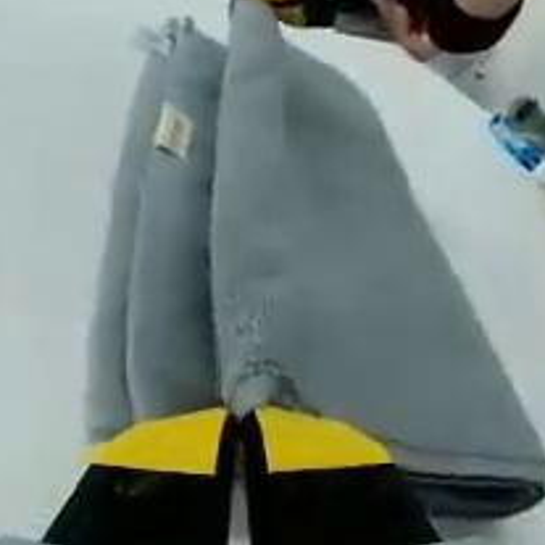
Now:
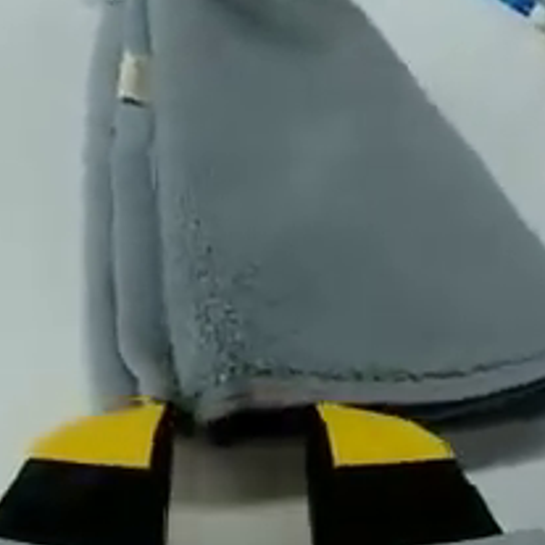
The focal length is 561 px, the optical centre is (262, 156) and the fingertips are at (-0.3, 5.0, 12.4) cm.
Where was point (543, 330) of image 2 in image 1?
[494, 438]
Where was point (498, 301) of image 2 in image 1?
[453, 409]
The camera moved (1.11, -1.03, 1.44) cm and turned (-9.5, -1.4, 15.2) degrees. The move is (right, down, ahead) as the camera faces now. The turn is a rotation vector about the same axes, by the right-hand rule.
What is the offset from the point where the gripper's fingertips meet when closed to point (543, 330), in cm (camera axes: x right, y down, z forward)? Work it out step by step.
Same point in image 1: (494, 438)
Lens distortion: too large to triangulate
Depth by eye ≈ 16.1 cm
Right of the camera ≈ 9.2 cm
Down from the camera ≈ 5.7 cm
From the fingertips = (right, down, depth) − fingertips = (9.2, 5.7, 16.1) − (-0.3, 5.0, 12.4) = (9.5, 0.7, 3.7) cm
Would closing now pinch that exact spot? no
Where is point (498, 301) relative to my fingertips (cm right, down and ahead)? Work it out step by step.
Same point in image 1: (453, 409)
Lens distortion: too large to triangulate
Depth by eye ≈ 16.8 cm
Right of the camera ≈ 7.8 cm
Down from the camera ≈ 4.8 cm
From the fingertips = (right, down, depth) − fingertips = (7.8, 4.8, 16.8) − (-0.3, 5.0, 12.4) = (8.1, -0.2, 4.4) cm
Would closing now pinch that exact spot? no
